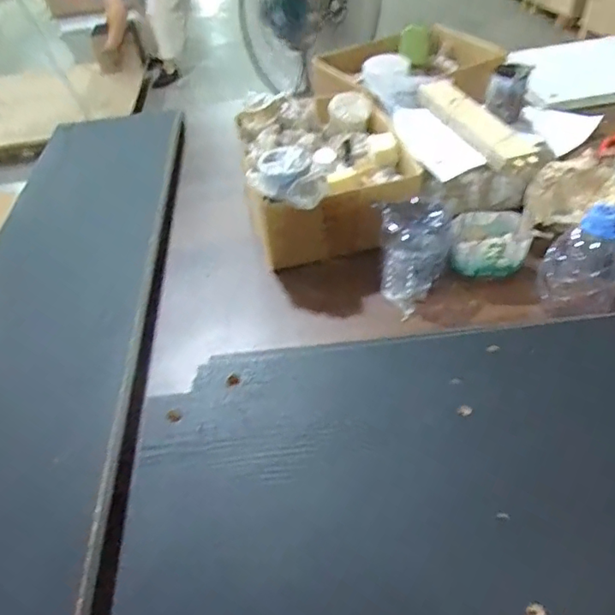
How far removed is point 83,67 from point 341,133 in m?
1.79

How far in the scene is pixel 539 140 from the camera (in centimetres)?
77.0

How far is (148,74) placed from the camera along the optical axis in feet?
8.08

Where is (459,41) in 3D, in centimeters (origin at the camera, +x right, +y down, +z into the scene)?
(30.5, -53.3, 105.3)

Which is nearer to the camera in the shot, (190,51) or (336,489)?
(336,489)

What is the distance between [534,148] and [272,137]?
1.249 feet

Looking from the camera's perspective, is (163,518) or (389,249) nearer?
(163,518)

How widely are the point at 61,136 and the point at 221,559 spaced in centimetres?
92.0

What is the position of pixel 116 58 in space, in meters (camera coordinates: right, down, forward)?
(-0.849, -1.103, 2.328)

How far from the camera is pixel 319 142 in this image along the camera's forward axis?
2.780ft

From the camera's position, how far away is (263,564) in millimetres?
480

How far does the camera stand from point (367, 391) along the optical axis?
0.53m

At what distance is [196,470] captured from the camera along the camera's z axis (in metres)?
0.44

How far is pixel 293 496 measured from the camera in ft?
1.59

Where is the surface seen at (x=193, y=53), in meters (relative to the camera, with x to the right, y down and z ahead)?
(-0.574, -1.274, 2.636)

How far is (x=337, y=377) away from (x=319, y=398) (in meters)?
0.03

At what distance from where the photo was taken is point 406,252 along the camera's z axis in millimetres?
715

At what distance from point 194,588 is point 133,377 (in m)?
0.28

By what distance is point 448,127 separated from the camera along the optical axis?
0.85 meters

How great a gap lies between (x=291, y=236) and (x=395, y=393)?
0.942 feet

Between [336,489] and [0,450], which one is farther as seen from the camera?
[0,450]

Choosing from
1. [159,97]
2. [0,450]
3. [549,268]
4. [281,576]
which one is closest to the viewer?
[281,576]

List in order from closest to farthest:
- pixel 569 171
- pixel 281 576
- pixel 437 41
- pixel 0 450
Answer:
pixel 281 576 < pixel 0 450 < pixel 569 171 < pixel 437 41
